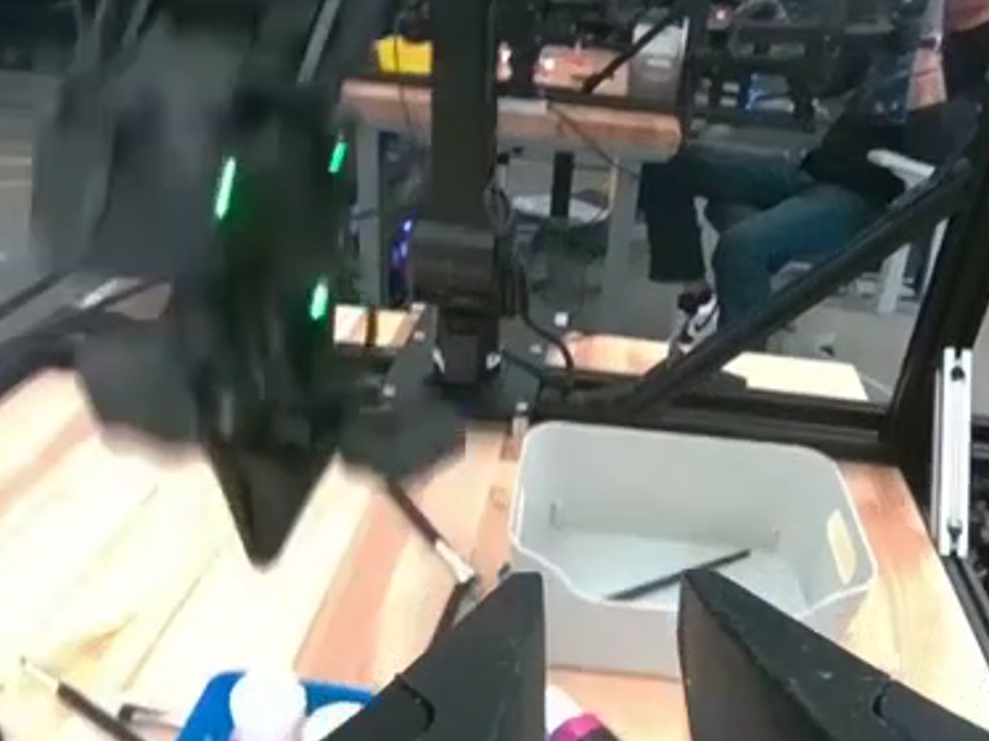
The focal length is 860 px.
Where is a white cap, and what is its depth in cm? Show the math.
Pixel: (265, 699)
Edges: (231, 714), (302, 714)
Size in the image = 302 - 231 = 71 px
True size ~ 2.6 cm
Distance from the camera = focal length * true size / size in the image = 860 * 2.6 / 71 = 31.5 cm
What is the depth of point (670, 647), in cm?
46.4
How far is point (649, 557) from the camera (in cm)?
57.0
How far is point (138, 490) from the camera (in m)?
0.594
